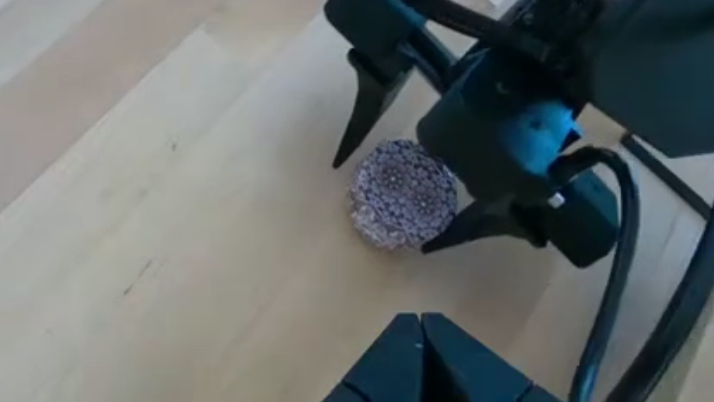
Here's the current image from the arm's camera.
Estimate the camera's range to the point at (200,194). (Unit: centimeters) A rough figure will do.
32
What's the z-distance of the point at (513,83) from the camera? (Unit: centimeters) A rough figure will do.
23
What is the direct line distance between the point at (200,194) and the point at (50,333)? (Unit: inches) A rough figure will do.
4
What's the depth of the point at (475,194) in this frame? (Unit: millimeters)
235
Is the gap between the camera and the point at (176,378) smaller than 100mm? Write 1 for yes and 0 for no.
0
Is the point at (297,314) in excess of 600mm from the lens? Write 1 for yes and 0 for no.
0
